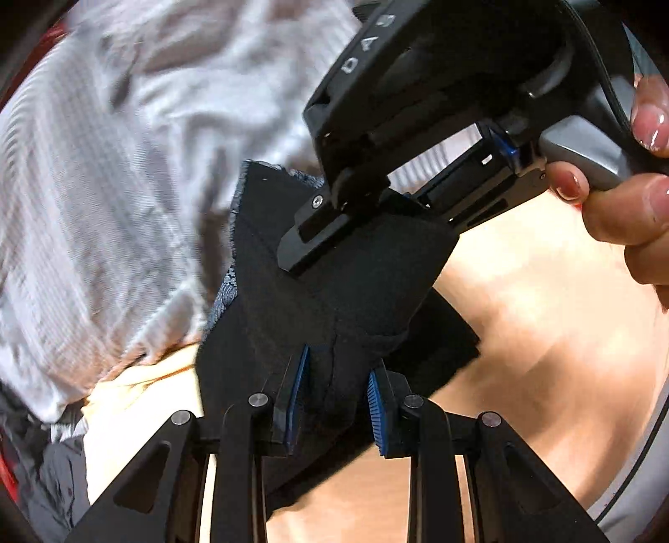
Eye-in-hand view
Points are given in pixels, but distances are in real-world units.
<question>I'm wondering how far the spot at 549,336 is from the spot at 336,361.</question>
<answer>25.6 centimetres</answer>
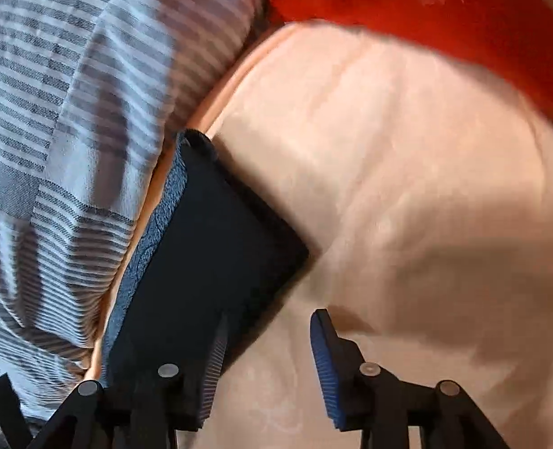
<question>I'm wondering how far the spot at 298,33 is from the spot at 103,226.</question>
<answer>27.3 centimetres</answer>
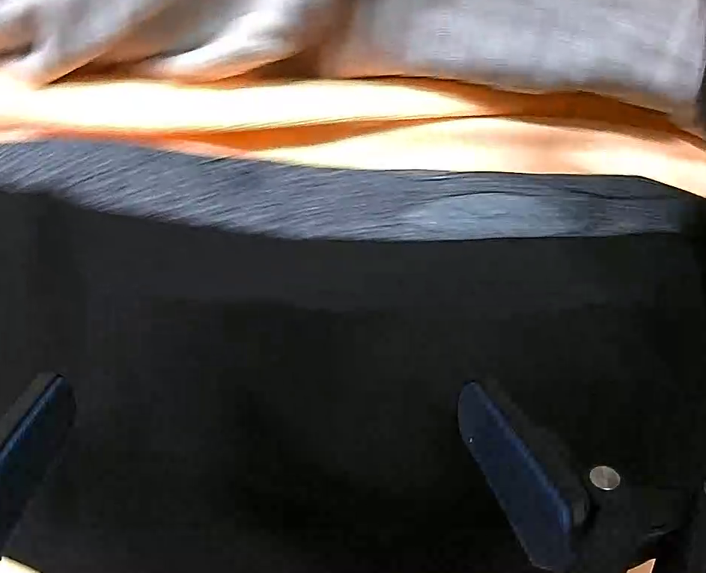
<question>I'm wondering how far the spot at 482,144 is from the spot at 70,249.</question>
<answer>20.3 centimetres</answer>
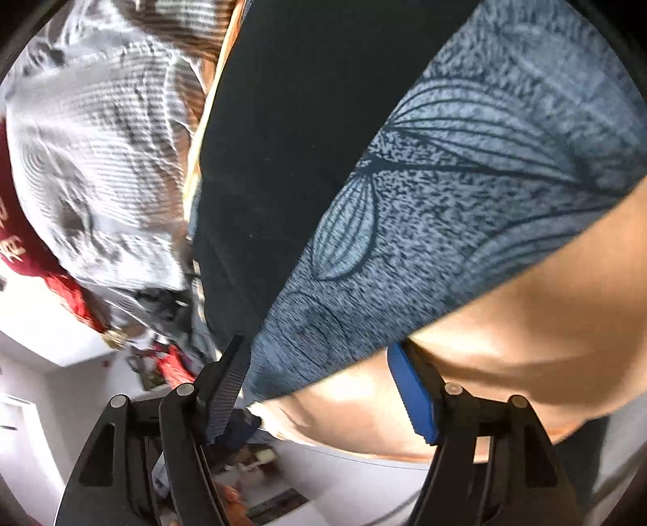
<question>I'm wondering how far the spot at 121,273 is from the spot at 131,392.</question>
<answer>286.3 centimetres</answer>
